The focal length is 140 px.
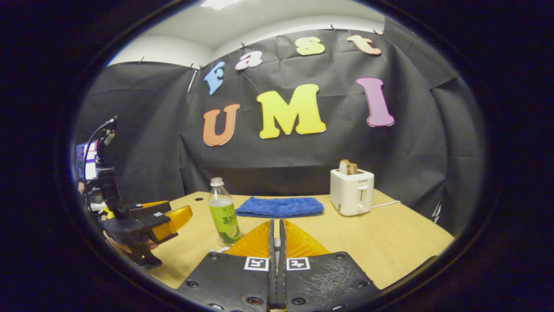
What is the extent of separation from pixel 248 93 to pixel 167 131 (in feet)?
2.424

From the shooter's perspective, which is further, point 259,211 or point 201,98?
point 201,98

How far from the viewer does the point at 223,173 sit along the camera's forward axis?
2.626 feet

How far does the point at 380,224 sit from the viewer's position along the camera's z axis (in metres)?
0.289

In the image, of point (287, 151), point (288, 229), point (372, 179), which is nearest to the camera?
point (288, 229)

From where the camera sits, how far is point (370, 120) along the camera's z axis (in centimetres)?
51.6

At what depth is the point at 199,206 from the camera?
0.582 m

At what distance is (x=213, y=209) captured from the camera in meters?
0.275

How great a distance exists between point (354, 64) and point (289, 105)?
0.497 m

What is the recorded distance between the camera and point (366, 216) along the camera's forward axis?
36.9cm

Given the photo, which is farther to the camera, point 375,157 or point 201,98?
point 201,98

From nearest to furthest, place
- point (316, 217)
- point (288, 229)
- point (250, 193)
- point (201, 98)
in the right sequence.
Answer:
point (288, 229)
point (316, 217)
point (250, 193)
point (201, 98)

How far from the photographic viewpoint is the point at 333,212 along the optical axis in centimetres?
46.4

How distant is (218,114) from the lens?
0.859 metres

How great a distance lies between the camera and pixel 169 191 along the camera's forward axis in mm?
797

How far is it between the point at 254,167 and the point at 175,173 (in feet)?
2.258

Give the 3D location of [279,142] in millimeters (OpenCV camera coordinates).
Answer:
(7, -93, 707)

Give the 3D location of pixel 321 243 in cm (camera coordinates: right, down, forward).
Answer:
(11.1, 24.8, 29.0)

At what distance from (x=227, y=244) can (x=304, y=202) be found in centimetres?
36.2

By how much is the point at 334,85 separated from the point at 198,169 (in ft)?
3.467

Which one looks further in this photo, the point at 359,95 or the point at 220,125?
the point at 220,125

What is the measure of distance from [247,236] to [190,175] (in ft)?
3.329

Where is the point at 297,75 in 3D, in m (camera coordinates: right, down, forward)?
(0.113, -0.556, 0.686)
